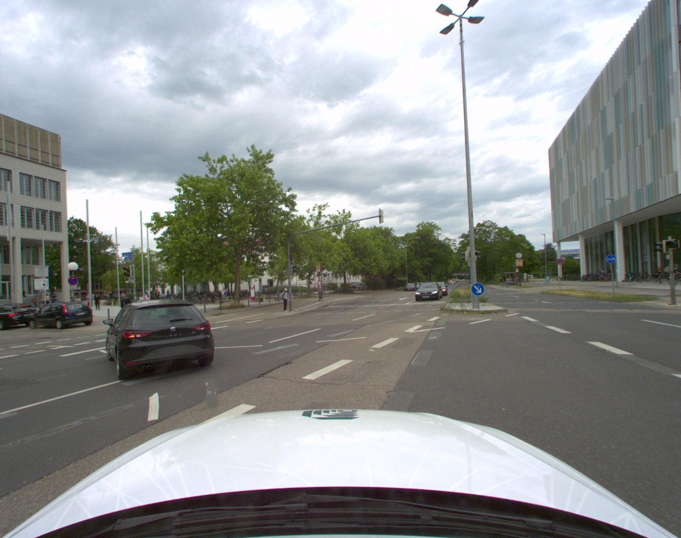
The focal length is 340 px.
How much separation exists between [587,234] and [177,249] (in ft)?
211

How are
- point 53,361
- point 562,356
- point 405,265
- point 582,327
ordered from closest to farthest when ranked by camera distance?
point 562,356
point 53,361
point 582,327
point 405,265

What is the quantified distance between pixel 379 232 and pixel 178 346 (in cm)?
7484

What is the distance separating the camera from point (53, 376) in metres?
6.76

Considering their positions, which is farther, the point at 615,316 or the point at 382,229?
the point at 382,229

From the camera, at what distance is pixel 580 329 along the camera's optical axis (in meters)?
10.2

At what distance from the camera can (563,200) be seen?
67.9 meters

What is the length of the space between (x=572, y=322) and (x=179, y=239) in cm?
2166

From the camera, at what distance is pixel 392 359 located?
6841mm

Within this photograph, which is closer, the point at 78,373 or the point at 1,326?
the point at 78,373

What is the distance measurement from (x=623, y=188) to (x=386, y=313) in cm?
4198

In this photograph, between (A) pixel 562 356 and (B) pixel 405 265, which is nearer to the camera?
(A) pixel 562 356

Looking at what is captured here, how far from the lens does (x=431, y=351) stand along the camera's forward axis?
7.43m

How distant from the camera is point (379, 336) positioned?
9914 mm

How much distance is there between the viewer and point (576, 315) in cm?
1389

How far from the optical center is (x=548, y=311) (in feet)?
52.3

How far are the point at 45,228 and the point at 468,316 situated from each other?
5447 cm

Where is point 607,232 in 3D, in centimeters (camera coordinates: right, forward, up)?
(4535, 6047, 602)

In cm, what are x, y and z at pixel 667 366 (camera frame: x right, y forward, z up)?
(540, 584, -161)

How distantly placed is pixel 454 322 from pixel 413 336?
3483 millimetres

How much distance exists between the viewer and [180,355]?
5811 millimetres

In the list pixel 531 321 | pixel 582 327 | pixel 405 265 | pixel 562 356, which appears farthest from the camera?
pixel 405 265

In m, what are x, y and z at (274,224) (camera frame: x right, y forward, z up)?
(-4.55, 22.83, 2.94)
